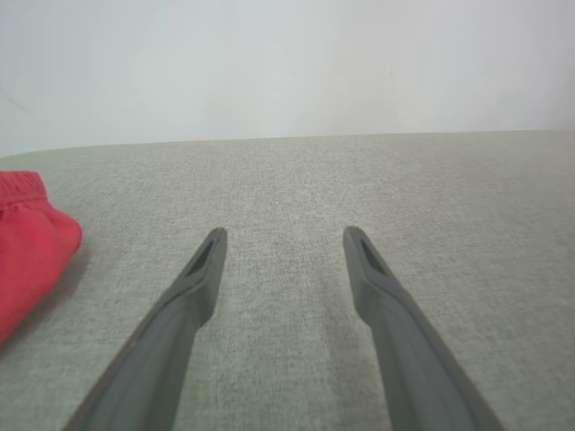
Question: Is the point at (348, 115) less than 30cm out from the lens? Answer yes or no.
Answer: No

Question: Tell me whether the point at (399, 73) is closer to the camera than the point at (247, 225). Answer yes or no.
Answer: No

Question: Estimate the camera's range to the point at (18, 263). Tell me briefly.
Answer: I'd say 10.5cm.

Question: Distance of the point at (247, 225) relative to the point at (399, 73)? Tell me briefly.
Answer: Estimated: 40.0cm.

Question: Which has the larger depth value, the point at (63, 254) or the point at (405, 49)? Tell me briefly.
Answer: The more distant is the point at (405, 49).

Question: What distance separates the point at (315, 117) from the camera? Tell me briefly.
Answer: I'd say 45.9cm.

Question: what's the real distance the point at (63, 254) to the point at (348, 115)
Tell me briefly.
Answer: Close to 43.1cm.

